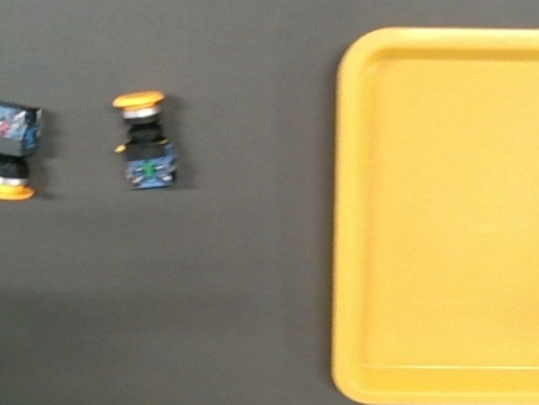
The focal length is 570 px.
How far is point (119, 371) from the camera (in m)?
0.57
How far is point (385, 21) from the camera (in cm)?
45.2
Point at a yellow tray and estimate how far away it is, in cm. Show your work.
Pixel: (503, 154)
Edges: (506, 404), (512, 30)
Apparent size = sqrt((512 - 506)^2 + (404 - 30)^2) = 374 px
True size: about 33.3 cm
Distance = focal length * true size / apparent size = 570 * 33.3 / 374 = 50.8 cm
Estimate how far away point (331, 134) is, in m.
0.48
